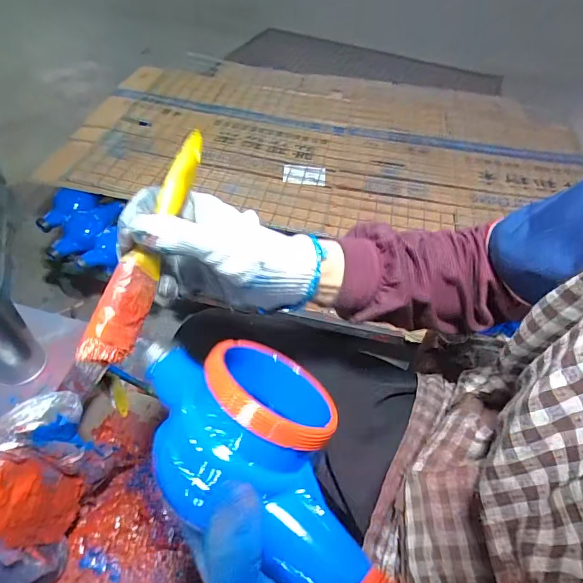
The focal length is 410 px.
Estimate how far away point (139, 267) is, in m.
0.257
